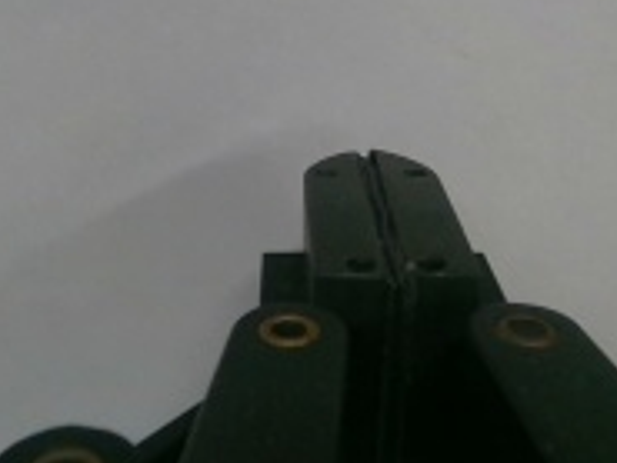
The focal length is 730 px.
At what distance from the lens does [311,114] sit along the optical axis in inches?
4.99

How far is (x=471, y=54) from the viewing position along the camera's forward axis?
135 millimetres

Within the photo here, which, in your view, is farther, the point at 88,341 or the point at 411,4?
the point at 411,4

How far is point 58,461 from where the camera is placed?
58 mm

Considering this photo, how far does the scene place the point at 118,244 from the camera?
0.115 m

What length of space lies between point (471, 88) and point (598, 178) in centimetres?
2.8

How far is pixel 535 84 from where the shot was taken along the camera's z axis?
13.5 centimetres

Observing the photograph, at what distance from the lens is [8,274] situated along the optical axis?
0.111 metres

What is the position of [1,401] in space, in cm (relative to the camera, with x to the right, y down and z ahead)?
(-4.4, 2.4, 10.5)

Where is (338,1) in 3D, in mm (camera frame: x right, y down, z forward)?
(6, -44, 135)

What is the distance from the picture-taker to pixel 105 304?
4.39 inches

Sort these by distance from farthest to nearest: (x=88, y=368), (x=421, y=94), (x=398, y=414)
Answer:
(x=421, y=94), (x=88, y=368), (x=398, y=414)

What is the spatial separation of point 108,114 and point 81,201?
0.053 ft

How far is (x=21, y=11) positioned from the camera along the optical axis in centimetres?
12.6

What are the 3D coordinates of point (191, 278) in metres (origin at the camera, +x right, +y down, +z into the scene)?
(-0.018, 0.007, 0.115)

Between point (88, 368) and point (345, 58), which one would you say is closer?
point (88, 368)

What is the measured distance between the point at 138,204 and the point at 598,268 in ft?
0.256

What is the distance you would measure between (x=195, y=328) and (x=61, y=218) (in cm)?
2.8

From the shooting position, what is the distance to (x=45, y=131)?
0.119 m

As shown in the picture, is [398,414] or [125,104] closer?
[398,414]

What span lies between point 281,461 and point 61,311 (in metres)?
0.067

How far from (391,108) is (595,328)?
0.050 metres

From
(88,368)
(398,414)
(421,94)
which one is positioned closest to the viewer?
(398,414)
